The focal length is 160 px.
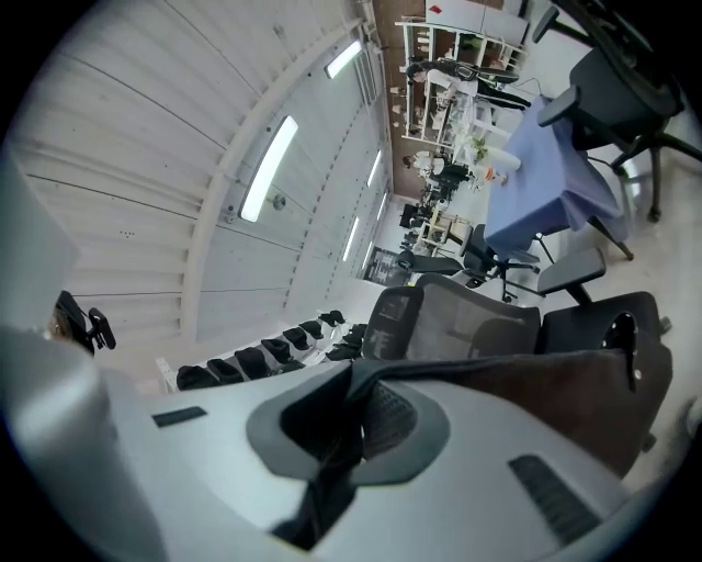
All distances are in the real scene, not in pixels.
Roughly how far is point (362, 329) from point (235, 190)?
222.8cm

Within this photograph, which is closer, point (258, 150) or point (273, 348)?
point (273, 348)

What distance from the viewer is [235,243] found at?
1756mm

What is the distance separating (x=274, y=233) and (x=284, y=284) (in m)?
1.072

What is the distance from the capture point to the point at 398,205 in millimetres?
4787

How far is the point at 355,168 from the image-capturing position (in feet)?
12.751

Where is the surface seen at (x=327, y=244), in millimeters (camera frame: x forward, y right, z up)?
(4101, -693, 960)

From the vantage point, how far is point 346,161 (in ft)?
10.949

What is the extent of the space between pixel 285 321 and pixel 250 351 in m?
2.307

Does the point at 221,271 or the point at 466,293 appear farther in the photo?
the point at 221,271

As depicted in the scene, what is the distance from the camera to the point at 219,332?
179.7cm

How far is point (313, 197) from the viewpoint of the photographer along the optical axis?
290.2 centimetres

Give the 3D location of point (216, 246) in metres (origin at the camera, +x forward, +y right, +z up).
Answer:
(1.520, -1.547, 0.400)

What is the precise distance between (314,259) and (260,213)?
185.1 centimetres

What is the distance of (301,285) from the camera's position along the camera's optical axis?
3560 mm

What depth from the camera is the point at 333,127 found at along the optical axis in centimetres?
250.8

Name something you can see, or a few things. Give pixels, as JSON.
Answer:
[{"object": "bag", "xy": [528, 384]}]

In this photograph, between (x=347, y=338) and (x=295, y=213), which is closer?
(x=347, y=338)
